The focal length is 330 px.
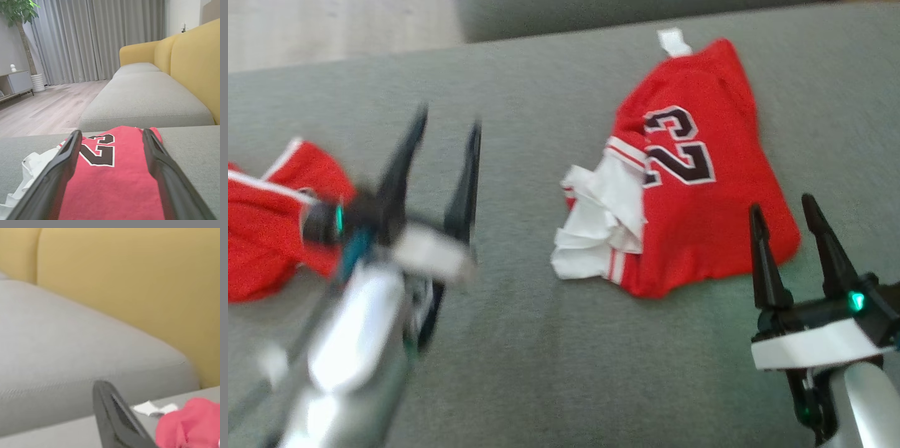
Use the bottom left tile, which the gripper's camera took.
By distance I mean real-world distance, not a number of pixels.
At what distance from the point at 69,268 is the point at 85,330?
0.581m

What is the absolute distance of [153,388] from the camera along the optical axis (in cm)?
67.2

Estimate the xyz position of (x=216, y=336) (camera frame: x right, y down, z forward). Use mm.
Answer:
(220, 0, 772)

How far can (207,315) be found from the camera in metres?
0.787

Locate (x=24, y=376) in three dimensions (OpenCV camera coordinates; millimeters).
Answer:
(-145, 67, 551)

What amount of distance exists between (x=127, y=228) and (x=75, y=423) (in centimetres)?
75.4

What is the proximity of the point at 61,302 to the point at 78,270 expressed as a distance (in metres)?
0.206

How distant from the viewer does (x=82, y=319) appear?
88.2cm

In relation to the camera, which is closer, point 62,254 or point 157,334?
point 157,334

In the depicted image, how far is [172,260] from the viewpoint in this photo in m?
0.861

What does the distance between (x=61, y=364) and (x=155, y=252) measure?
44.5 centimetres

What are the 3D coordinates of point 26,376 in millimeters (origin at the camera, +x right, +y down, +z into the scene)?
(-143, 67, 552)

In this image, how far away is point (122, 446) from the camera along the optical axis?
0.267 ft

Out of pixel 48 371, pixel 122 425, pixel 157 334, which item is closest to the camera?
pixel 122 425

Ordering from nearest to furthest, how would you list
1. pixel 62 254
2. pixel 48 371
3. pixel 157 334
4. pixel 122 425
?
pixel 122 425 → pixel 48 371 → pixel 157 334 → pixel 62 254

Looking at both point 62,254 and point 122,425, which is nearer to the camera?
point 122,425

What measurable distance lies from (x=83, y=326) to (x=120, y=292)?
0.851 ft

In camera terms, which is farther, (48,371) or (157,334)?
(157,334)

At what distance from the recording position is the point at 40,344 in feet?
2.141

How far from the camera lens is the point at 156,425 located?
1.325 feet

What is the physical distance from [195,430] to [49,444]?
0.141 meters

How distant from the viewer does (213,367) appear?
783 mm

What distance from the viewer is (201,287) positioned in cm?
79.7
